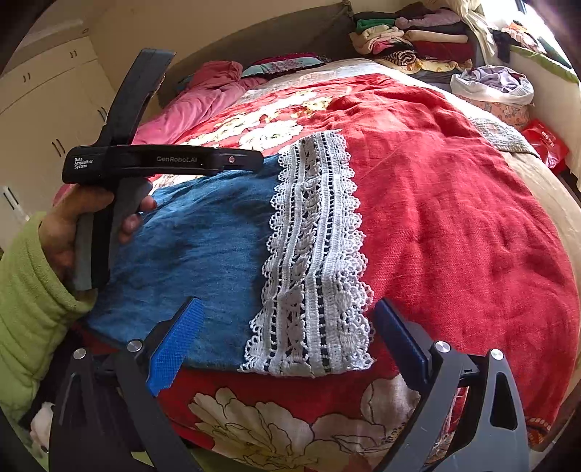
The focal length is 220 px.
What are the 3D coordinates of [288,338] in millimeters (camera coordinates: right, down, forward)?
(0, 49, 103)

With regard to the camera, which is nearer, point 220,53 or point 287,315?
point 287,315

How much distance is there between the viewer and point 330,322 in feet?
0.30

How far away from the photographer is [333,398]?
0.09 metres

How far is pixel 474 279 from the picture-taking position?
0.09 metres

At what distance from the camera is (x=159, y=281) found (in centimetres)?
17.6

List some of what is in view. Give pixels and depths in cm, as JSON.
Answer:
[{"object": "bed", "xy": [454, 218], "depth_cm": 12.2}]

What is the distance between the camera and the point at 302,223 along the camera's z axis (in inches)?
6.01

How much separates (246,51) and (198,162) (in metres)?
2.13

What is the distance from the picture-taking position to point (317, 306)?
0.10m

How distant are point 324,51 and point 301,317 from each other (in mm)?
2099

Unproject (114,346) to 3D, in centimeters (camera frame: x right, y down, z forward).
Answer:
(-17.4, 10.7, 15.3)

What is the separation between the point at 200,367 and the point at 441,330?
14.4 cm

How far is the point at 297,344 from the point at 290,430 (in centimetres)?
5.7

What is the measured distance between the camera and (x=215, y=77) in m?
1.22

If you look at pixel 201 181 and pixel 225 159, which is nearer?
pixel 225 159

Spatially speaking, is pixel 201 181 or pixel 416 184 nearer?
pixel 416 184

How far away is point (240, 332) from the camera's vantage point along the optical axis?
0.12 metres
